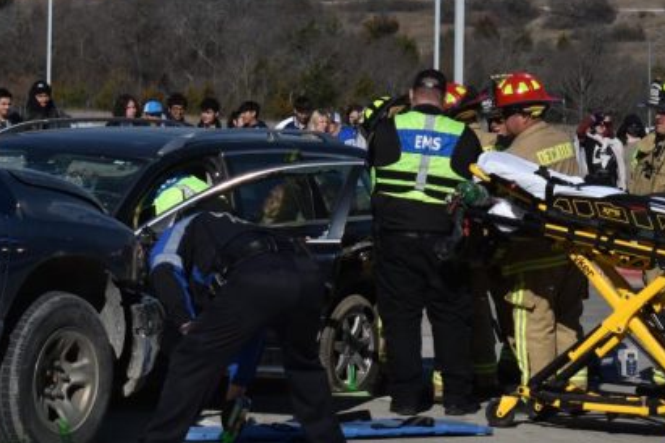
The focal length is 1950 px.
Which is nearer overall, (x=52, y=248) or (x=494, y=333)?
(x=52, y=248)

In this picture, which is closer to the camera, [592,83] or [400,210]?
[400,210]

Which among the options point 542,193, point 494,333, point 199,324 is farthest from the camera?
point 494,333

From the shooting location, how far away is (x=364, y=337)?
11921 mm

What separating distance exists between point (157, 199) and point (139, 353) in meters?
0.78

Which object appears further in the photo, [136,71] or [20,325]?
[136,71]

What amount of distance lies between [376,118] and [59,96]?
50.8 meters

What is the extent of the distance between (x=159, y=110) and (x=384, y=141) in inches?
460

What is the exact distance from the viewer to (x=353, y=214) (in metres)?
12.0

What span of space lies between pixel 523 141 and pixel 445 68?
176ft

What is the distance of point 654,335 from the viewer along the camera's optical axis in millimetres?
10663

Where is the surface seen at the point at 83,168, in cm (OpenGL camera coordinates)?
(-141, 30, -1104)

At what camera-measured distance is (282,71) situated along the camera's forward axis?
6261 cm

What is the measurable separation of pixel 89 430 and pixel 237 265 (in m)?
1.41

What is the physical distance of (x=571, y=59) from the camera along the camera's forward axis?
217 feet

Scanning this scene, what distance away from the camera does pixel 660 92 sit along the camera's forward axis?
480 inches

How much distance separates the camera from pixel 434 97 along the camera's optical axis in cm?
1115

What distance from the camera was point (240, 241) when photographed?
333 inches

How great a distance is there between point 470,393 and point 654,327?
1.26m

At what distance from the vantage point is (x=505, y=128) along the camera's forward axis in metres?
11.7

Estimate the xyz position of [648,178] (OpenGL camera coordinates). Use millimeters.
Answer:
(1980, 272, -12369)

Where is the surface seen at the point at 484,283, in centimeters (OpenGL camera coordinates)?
(90, -37, -1168)

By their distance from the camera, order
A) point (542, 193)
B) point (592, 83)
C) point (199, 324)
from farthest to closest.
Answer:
1. point (592, 83)
2. point (542, 193)
3. point (199, 324)
